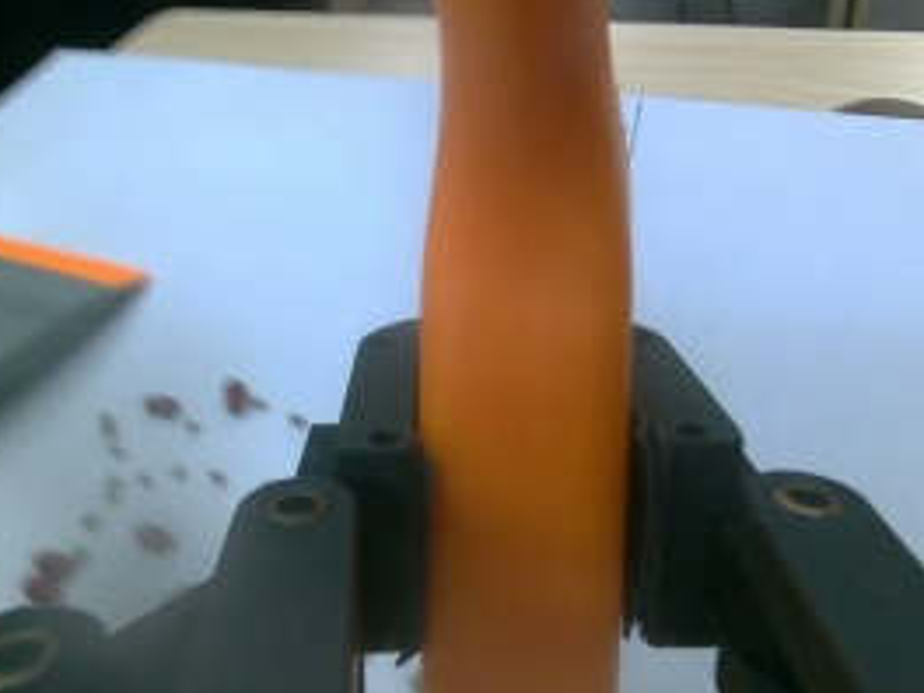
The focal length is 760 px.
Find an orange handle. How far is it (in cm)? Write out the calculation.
Position in the image: (526, 292)
Edge pixels: (421, 336), (628, 336)
Span in the image = 628 - 421 = 207 px
Physical span ≈ 2.2 cm
Depth = focal length * physical span / span in the image = 760 * 2.2 / 207 = 8.1 cm
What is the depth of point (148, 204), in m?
0.405
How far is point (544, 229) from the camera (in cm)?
7.7
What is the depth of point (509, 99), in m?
0.077
